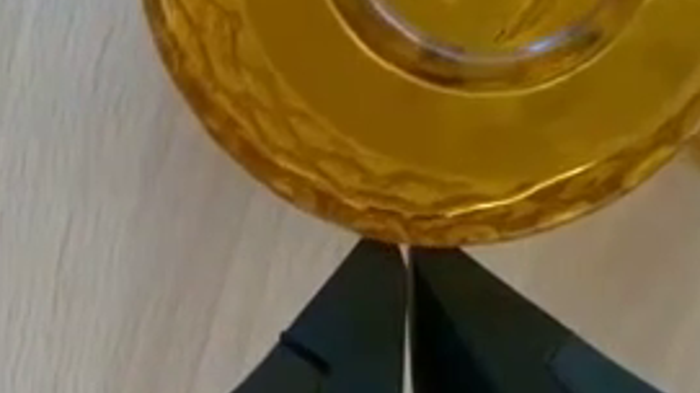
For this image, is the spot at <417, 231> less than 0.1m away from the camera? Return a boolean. True
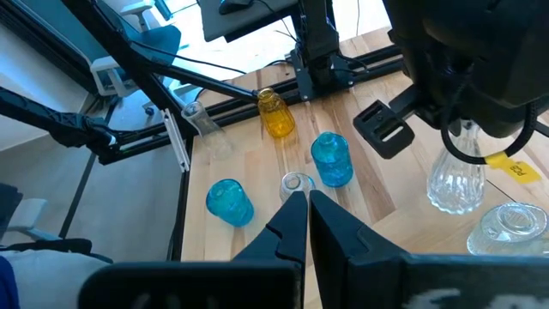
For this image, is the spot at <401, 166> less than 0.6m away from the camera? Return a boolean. True
